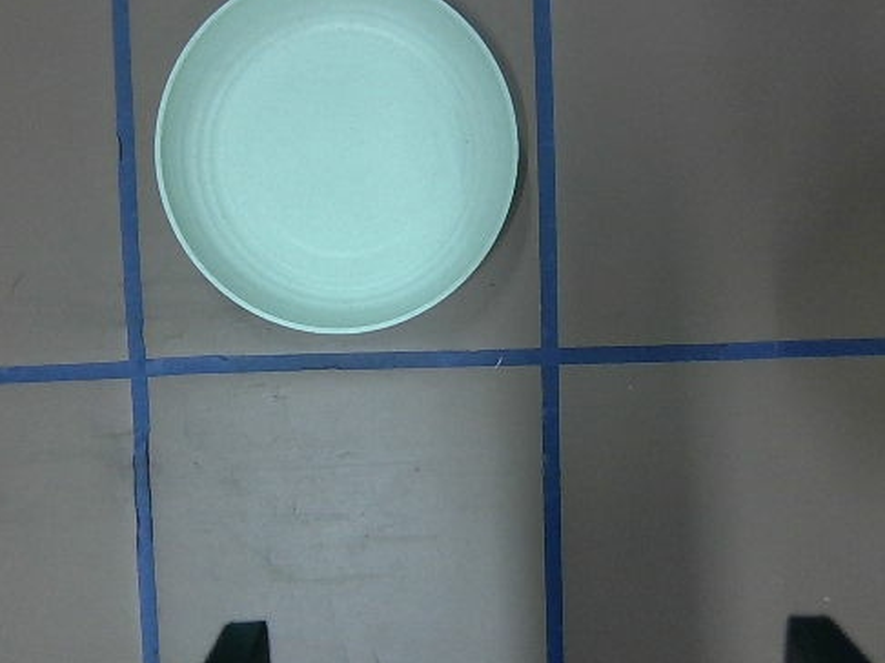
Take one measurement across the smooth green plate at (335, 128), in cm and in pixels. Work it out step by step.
Actual span ~ 20.0 cm
Edges: (174, 230), (498, 68)
Span in pixels = sqrt((498 - 174)**2 + (230 - 68)**2) = 362 px
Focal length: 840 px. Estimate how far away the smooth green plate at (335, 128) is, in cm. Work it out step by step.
Depth = focal length * actual span / span in pixels = 840 * 20.0 / 362 = 46.4 cm
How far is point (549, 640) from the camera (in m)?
0.503
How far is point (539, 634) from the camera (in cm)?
50.3
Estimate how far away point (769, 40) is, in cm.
47.9
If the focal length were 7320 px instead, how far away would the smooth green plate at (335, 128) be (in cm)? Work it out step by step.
Depth = focal length * actual span / span in pixels = 7320 * 20.0 / 362 = 404.4 cm
